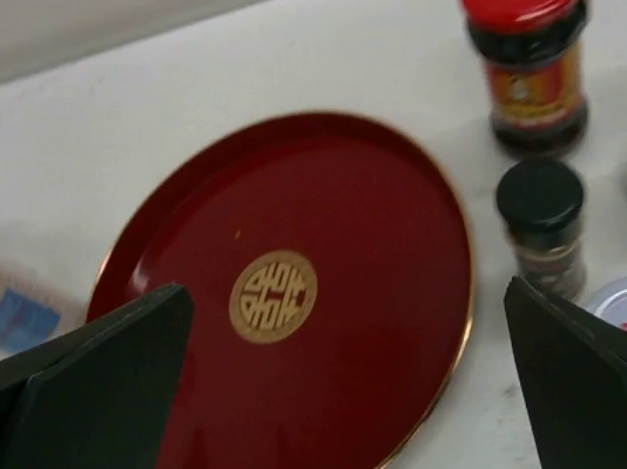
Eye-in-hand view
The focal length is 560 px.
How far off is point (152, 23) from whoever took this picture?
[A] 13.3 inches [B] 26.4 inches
B
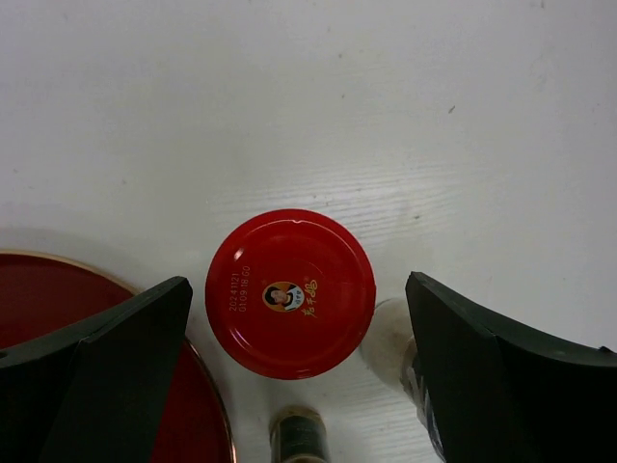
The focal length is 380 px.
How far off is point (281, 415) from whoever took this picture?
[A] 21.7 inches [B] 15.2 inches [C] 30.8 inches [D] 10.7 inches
D
